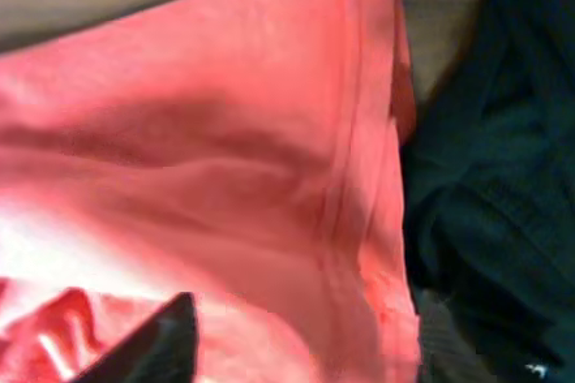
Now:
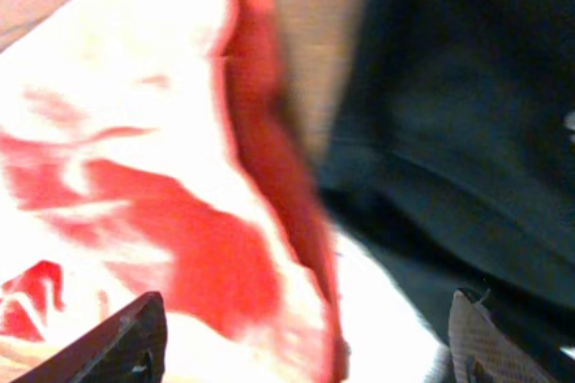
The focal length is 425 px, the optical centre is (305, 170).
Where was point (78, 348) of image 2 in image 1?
on the gripper
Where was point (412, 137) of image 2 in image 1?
[531, 203]
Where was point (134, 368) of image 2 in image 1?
on the gripper
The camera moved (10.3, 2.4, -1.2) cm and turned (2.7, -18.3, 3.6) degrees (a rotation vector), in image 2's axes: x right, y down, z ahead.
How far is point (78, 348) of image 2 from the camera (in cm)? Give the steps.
In image 1: it moves with the camera, so can't triangulate
Depth by eye ≈ 6.8 cm
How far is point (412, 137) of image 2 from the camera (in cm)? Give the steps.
In image 1: (531, 203)
Lens distortion: small
Without the rotation = (531, 203) rotated by (-2.7, 18.3, -3.6) degrees = (755, 212)
Shift in x = 755 - 412 = 343 px
Pixels from centre = 755 - 305 = 450 px
Depth = (focal length · move right - pixels from centre · move ahead) / shift = (425 · 10.3 - 450 · (-1.2)) / 343 = (4377.5 - (-540)) / 343 = 4917.5 / 343 = 14.3 cm
